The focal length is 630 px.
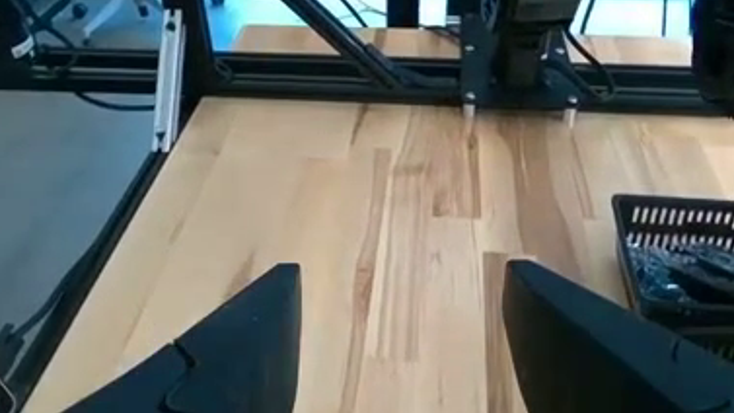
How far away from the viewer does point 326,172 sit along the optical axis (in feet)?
2.032

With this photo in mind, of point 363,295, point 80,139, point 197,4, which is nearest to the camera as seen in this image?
point 363,295

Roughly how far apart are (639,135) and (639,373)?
2.105ft

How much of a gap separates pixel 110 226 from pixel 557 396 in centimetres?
54.3

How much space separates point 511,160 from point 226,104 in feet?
1.064

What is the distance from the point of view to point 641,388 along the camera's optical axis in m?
0.067

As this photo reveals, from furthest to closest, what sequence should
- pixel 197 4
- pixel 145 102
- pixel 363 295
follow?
pixel 145 102, pixel 197 4, pixel 363 295

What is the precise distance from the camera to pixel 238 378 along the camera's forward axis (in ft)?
0.220

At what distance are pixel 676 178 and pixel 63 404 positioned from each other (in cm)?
55.3

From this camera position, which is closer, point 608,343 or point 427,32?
point 608,343

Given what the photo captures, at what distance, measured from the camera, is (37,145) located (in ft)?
6.881

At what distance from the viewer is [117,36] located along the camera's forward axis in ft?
8.616

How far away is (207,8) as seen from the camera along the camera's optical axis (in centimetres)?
67.5

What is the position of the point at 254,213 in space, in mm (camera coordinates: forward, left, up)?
(575, 103, -6)

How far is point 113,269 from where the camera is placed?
0.526 metres

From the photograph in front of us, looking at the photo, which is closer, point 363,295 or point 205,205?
point 363,295

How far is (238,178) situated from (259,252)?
0.107 meters

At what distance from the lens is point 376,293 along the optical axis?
0.503 meters

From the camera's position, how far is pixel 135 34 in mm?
2633

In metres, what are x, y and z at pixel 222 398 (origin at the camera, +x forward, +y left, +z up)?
(0.063, 0.014, -0.019)

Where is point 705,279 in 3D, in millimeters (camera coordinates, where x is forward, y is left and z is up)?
(437, -231, -50)

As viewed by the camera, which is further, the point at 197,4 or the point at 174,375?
the point at 197,4

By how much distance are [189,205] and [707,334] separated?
0.429 meters
